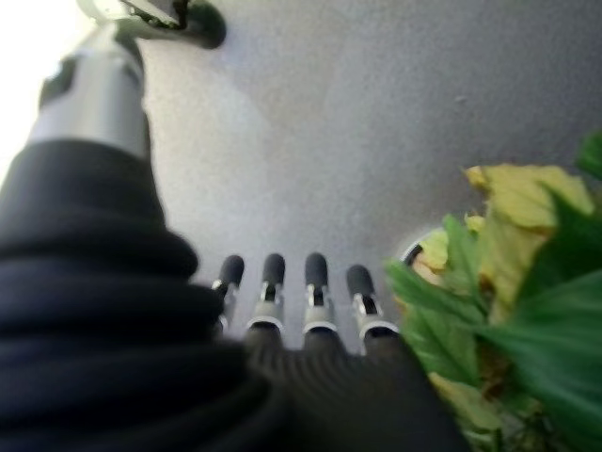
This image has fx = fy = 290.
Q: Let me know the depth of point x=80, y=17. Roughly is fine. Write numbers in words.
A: Three hundred forty-eight millimetres.
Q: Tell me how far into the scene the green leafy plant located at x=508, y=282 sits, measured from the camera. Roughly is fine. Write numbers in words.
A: Two hundred three millimetres.
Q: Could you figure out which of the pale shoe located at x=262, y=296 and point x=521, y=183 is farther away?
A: Not in this picture.
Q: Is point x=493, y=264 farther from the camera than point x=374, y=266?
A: No.
